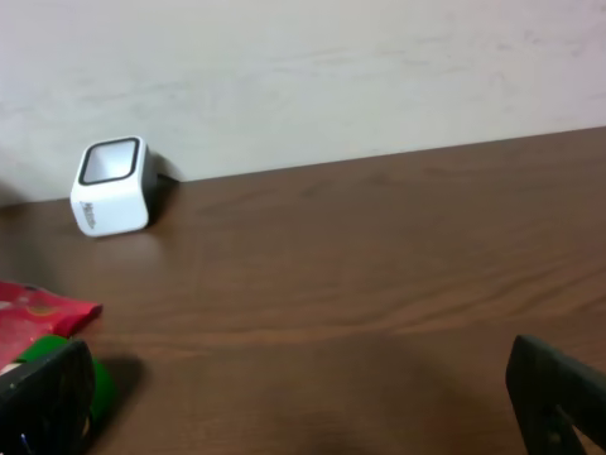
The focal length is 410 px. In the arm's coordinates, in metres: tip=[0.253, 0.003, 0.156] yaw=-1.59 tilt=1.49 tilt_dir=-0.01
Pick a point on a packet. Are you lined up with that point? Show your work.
Packet: pixel (17, 314)
Going straight down, the gripper lands: below the image
Error right in the image ≈ -0.258 m
Error up in the image ≈ 0.195 m
Image right, in the arm's axes = (cos(yaw), sin(yaw)) = (cos(-1.59), sin(-1.59)) = (-0.019, -1.000)
Image up, in the arm's axes = (-sin(yaw), cos(yaw)) = (1.000, -0.019)
Move = error right × image right + error up × image up = -0.258 × (-0.019, -1.000) + 0.195 × (1.000, -0.019) = (0.200, 0.254) m
Goal = tip + move = (0.253, 0.003) + (0.200, 0.254) = (0.453, 0.257) m
Distance to move = √(0.200² + 0.254²) = 0.323 m
Lined up (within 0.02 m)? 0.323 ≥ 0.02, so no
